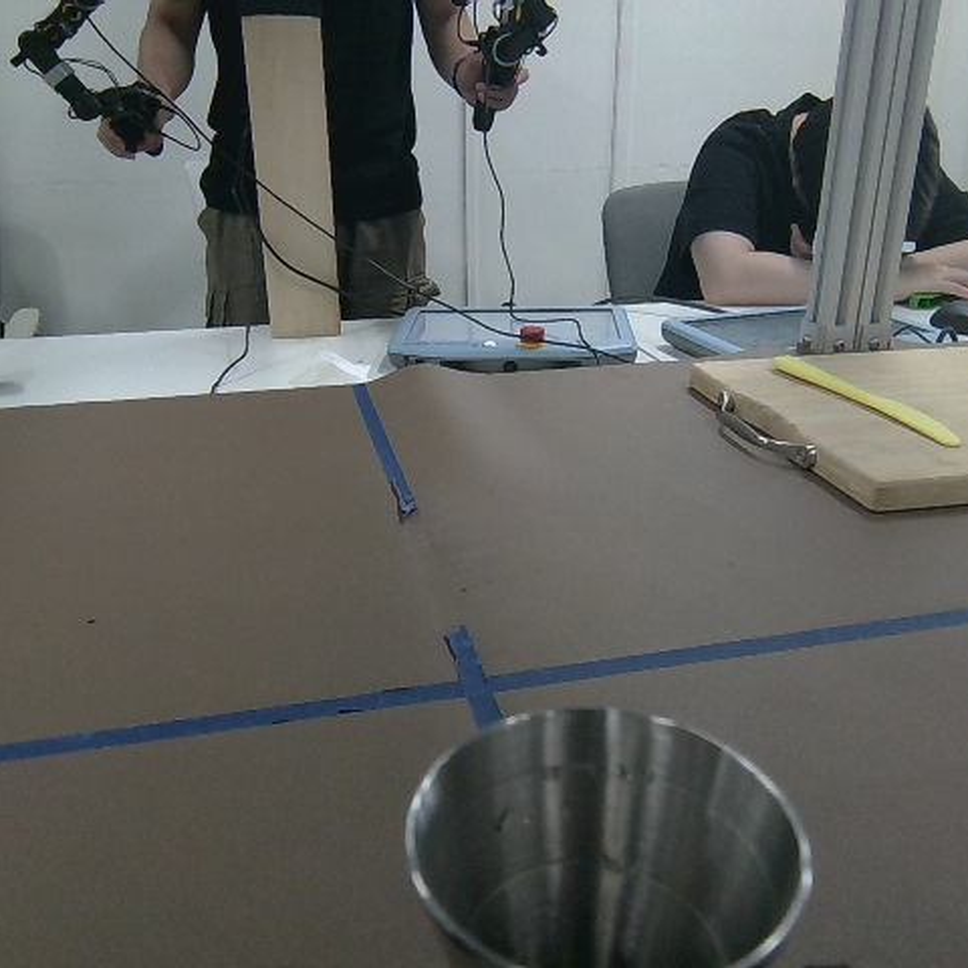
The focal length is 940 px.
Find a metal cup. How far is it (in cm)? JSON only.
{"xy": [583, 837], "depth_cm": 16.4}
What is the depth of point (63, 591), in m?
0.411
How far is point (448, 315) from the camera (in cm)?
125.6
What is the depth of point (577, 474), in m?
0.534
